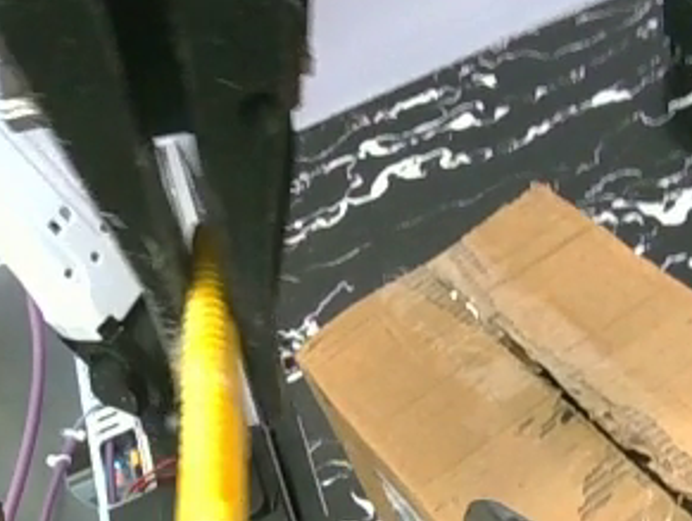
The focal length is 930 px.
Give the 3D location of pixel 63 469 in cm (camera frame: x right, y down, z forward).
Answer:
(-20.8, 15.3, 65.8)

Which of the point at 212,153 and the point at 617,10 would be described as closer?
the point at 212,153

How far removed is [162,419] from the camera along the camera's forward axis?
616 millimetres

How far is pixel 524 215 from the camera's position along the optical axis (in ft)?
1.51

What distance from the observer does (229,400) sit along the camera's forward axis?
175 millimetres

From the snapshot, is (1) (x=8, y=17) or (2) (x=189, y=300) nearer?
(1) (x=8, y=17)

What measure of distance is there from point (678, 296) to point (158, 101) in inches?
11.32

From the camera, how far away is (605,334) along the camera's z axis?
0.41m

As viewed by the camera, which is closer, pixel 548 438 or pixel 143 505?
pixel 548 438

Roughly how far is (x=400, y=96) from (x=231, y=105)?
26.03 inches

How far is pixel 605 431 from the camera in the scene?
0.38 meters

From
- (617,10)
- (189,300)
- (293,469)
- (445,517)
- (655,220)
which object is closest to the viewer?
(189,300)

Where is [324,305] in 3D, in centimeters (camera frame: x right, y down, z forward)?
(-1.7, 3.4, 69.9)

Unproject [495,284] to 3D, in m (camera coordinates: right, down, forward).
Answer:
(0.067, 0.012, 0.437)

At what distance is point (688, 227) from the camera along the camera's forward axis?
65.8 cm

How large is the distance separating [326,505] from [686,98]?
1.328 feet

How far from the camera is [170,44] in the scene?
0.606 ft

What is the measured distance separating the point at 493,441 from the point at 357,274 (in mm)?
333

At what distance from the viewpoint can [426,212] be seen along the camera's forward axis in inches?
28.86

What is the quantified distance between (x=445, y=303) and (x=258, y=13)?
28.4cm

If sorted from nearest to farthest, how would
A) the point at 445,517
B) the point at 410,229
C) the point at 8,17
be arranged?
the point at 8,17 → the point at 445,517 → the point at 410,229

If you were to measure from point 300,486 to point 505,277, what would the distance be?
0.783ft

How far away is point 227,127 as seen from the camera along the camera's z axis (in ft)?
0.61
